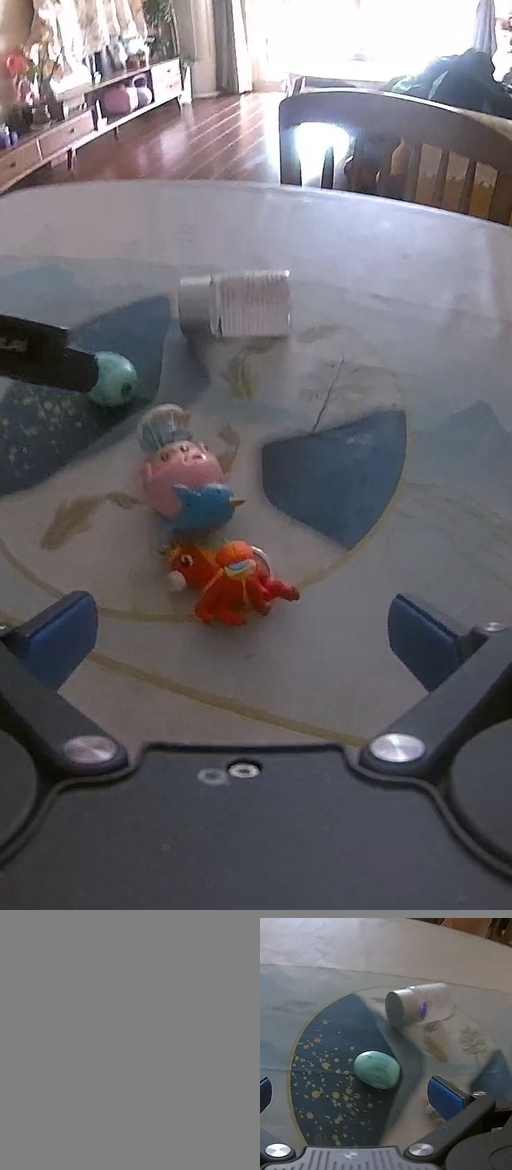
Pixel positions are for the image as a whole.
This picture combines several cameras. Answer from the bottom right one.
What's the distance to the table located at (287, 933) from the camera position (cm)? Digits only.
34.4
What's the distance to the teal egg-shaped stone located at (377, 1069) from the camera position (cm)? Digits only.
19.8
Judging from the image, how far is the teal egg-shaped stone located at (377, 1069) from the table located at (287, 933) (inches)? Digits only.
9.9
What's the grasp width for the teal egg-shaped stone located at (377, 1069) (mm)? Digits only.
41
